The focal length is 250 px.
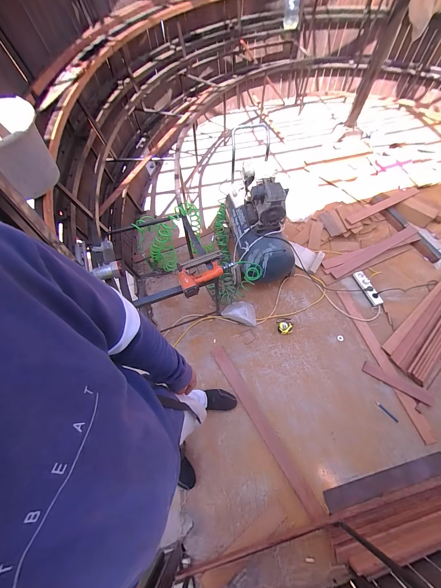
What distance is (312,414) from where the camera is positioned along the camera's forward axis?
1205 millimetres

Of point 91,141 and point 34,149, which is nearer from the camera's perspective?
point 34,149

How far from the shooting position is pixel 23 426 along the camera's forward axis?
0.583 feet

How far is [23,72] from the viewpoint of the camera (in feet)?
3.79

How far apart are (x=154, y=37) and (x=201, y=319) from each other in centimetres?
206.7

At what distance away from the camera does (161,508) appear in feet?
1.06

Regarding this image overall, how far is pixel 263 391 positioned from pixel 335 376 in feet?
1.28

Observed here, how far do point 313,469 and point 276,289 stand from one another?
0.92 metres

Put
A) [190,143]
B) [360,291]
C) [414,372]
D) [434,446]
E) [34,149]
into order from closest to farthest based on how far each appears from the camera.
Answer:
[34,149]
[434,446]
[414,372]
[360,291]
[190,143]

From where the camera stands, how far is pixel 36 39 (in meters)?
1.23

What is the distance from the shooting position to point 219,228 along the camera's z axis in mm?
1701

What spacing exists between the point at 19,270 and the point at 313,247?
1.76m

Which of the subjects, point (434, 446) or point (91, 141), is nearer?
point (434, 446)

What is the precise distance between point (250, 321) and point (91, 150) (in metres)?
1.35

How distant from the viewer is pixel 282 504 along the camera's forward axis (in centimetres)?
104.4

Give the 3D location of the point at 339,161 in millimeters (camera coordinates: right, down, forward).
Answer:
(1074, -1205, 2240)

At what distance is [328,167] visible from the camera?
7.247ft

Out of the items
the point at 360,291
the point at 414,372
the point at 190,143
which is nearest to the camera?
the point at 414,372

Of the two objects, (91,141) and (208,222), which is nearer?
(91,141)

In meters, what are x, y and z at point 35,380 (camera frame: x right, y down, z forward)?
(-0.142, 0.067, 0.191)

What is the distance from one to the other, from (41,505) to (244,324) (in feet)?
4.19

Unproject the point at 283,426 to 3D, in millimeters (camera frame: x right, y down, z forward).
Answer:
(302, 632, 1179)

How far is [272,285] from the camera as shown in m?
1.56
